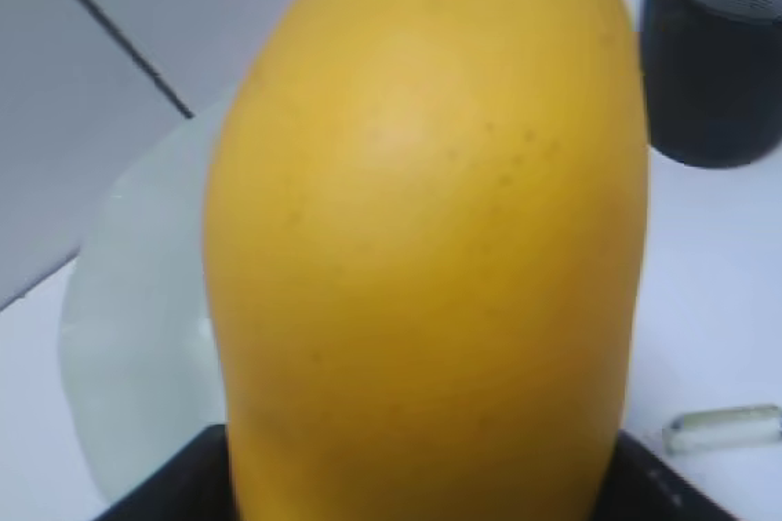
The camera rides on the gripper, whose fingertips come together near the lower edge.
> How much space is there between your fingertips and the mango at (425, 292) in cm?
6.2cm
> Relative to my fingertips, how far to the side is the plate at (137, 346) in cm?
left 12.6cm
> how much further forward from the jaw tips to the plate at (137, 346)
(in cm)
19.0cm
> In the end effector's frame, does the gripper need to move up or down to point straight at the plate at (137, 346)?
down
